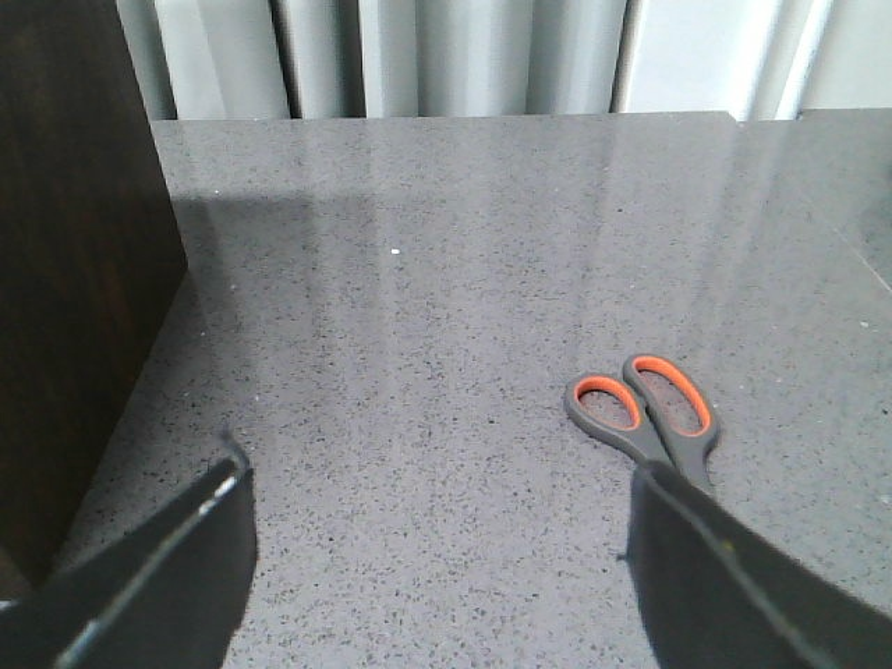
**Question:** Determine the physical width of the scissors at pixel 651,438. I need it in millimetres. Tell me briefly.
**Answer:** I'd say 75 millimetres.

